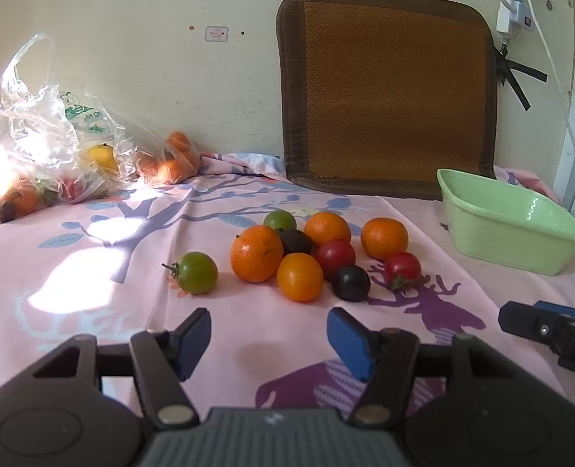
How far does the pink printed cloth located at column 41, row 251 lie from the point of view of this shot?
231 mm.
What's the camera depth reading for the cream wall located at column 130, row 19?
387 mm.
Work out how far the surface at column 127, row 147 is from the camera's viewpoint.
350 mm.
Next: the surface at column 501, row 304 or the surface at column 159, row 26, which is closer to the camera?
The surface at column 501, row 304.
